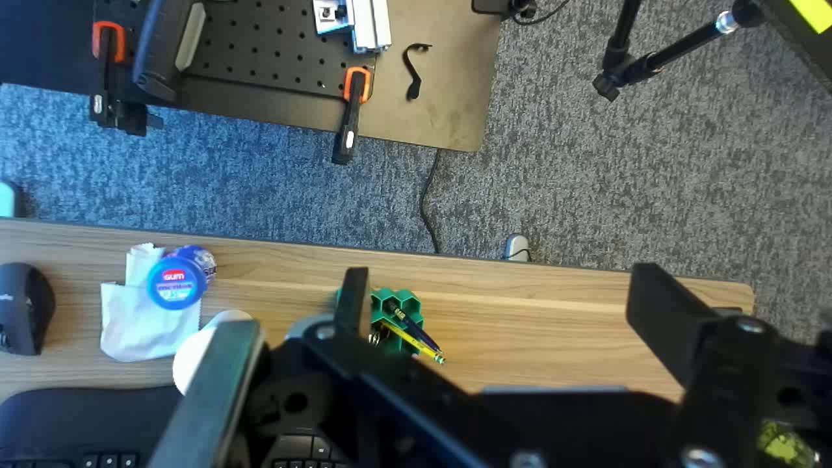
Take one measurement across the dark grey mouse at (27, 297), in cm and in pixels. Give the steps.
Actual size ≈ 9.9 cm
Endpoints: (27, 264), (27, 355)
Size in pixels = 355 - 264 = 91 px
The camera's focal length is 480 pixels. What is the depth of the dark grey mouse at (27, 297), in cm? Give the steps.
Distance = focal length * actual size / size in pixels = 480 * 9.9 / 91 = 52.2 cm
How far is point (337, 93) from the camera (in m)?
0.564
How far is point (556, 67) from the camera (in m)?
1.321
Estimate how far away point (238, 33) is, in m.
0.538
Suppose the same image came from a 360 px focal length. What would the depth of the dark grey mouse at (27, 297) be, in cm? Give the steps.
Distance = focal length * actual size / size in pixels = 360 * 9.9 / 91 = 39.2 cm
